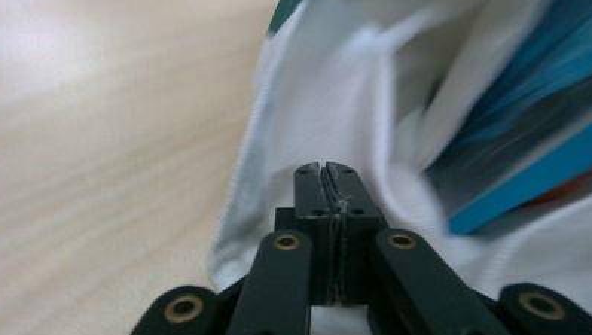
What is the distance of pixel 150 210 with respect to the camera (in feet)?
0.46

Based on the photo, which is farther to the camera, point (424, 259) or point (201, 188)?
point (201, 188)

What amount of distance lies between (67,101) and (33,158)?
3.4 centimetres

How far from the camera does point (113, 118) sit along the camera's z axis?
0.16 meters

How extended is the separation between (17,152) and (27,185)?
1.8cm

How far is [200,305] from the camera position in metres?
0.06

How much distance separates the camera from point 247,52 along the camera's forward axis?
8.16 inches

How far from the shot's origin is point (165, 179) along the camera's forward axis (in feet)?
0.49

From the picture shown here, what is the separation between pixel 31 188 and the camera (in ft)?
0.44

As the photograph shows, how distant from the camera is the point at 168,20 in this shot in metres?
0.21

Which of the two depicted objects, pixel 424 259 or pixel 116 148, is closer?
pixel 424 259

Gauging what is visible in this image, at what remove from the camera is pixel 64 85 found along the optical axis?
162 millimetres

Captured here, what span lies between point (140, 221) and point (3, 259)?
0.05m

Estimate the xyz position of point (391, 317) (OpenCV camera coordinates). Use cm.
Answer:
(2.0, 3.1, 6.5)

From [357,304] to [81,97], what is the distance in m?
0.16

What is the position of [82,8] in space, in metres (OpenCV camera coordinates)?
(-0.129, -0.096, 0.194)

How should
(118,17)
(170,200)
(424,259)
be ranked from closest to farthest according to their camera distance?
(424,259) < (170,200) < (118,17)

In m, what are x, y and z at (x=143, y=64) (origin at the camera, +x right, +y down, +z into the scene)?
(-0.086, -0.058, 0.181)

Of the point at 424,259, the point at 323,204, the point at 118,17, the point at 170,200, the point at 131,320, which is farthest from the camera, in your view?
the point at 118,17

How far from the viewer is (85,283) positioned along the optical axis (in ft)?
0.39

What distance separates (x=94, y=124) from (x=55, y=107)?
0.02 m

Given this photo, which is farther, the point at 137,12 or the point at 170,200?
the point at 137,12

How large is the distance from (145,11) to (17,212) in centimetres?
14.2
